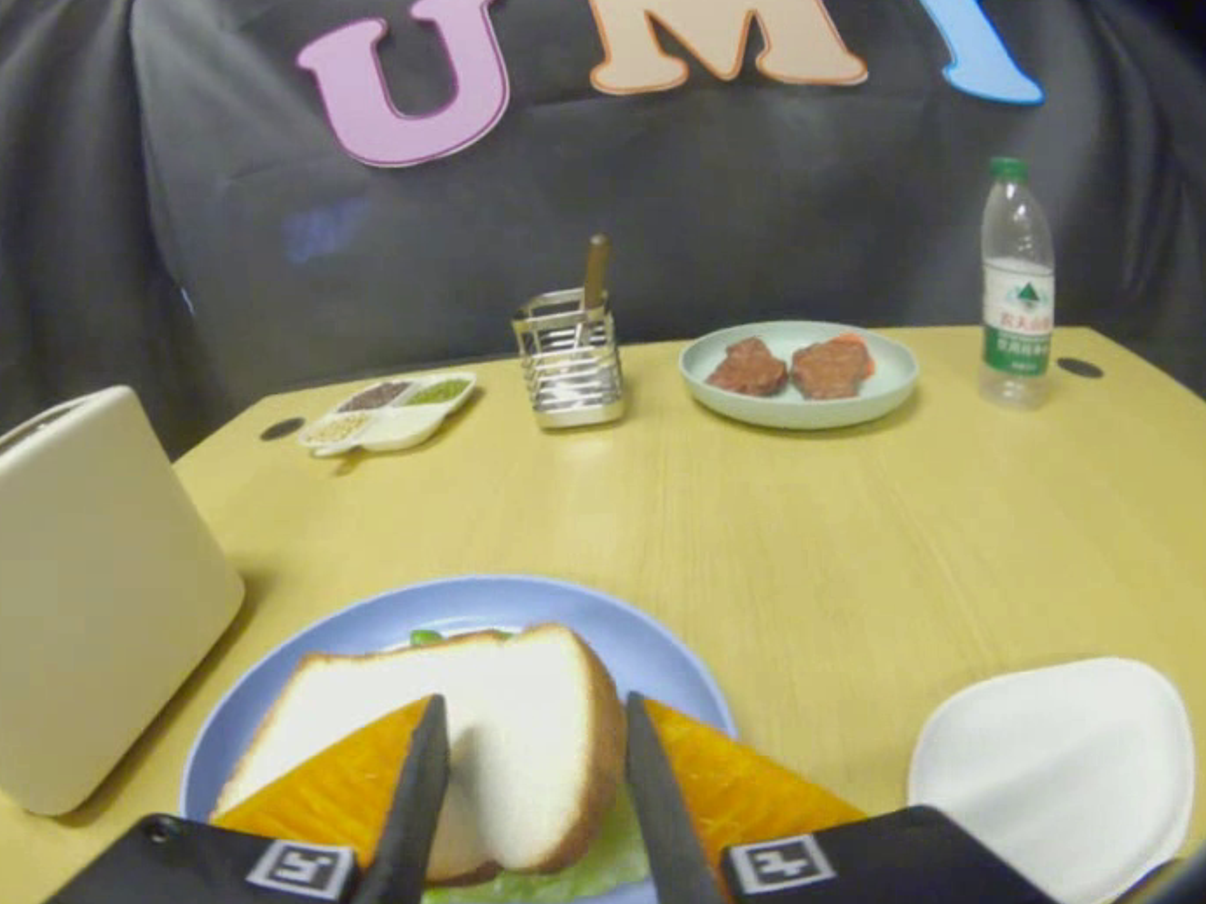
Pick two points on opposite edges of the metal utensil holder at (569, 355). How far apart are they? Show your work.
Physical size ≈ 8.1 cm
Opposite edges: (523, 369), (617, 349)
Apparent size = √((617 − 523)² + (369 − 349)²) = 96 px
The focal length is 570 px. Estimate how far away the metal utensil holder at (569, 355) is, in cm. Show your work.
Depth = focal length × physical size / apparent size = 570 × 8.1 / 96 = 48.1 cm
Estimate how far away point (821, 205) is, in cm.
58.9
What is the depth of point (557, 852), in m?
0.10
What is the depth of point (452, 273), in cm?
73.5
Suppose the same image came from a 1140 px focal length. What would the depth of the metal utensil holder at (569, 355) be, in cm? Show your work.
Depth = focal length × physical size / apparent size = 1140 × 8.1 / 96 = 96.2 cm
